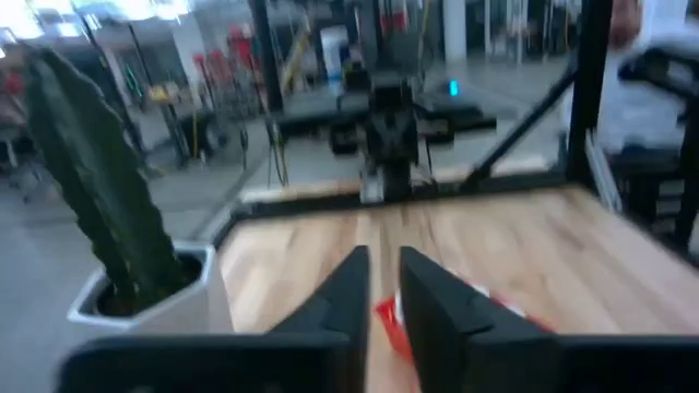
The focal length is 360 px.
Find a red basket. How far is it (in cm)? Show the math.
Position in the image: (397, 336)
Edges: (383, 301), (404, 359)
Span in the image = sqrt((404 - 383)**2 + (359 - 301)**2) = 62 px
Real span ~ 7.3 cm
Depth = focal length * real span / span in the image = 360 * 7.3 / 62 = 42.4 cm
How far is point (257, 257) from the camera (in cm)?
66.5
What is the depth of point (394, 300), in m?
0.409
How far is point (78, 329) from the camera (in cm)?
33.5
